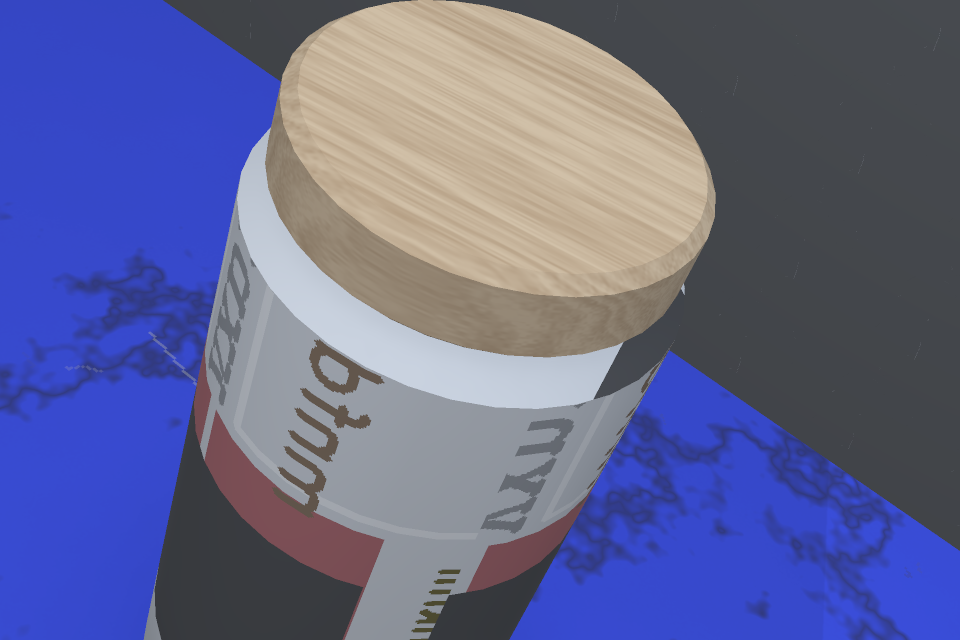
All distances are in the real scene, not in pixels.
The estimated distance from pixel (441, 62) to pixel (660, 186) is four centimetres.
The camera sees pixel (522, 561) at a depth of twenty-one centimetres.
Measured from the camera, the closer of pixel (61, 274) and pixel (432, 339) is pixel (432, 339).
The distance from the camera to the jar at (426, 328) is seventeen centimetres.
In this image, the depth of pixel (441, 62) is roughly nineteen centimetres.
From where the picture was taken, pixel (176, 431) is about thirty-two centimetres away.
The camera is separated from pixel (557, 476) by nineteen centimetres.
